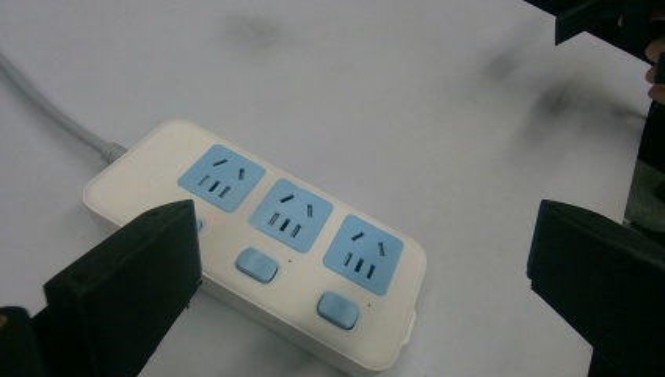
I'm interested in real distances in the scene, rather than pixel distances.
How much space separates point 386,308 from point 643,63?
52.8cm

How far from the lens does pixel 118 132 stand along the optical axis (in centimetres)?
21.9

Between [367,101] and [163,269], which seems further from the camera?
[367,101]

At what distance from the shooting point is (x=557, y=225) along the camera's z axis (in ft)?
0.256

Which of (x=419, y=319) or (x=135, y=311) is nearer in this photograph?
(x=135, y=311)

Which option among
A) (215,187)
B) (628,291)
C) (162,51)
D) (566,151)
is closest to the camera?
(628,291)

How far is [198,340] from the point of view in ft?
0.528

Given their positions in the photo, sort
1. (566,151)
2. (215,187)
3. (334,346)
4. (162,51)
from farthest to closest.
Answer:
(566,151)
(162,51)
(215,187)
(334,346)

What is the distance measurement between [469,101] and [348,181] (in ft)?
0.534

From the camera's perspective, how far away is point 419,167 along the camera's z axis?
0.256 meters

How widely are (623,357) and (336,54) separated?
0.300m

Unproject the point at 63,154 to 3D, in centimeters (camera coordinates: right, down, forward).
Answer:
(-16.0, -2.0, 20.1)

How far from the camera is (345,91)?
0.944 feet

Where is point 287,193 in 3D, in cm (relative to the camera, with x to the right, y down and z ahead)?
(-2.4, 0.3, 18.3)

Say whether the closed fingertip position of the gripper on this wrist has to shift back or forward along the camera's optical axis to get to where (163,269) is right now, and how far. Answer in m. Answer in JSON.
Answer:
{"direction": "back", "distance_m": 0.042}

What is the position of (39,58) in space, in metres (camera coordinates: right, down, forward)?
(-0.208, -0.092, 0.240)

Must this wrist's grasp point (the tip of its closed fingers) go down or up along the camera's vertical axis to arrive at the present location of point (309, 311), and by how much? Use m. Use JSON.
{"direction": "down", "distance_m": 0.046}

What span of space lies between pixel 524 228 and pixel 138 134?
0.893ft

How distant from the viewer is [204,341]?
16.1cm

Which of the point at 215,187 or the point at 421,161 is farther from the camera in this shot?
the point at 421,161

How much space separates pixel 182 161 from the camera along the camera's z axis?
0.597 ft

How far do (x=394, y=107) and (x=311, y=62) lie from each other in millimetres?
84

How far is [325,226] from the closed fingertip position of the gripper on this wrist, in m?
0.065

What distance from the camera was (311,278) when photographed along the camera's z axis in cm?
15.8

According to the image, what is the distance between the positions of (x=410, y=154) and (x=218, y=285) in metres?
0.170

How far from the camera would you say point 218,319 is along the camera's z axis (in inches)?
6.61

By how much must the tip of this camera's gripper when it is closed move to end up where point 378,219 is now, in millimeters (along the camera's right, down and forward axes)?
(20, 12, 108)
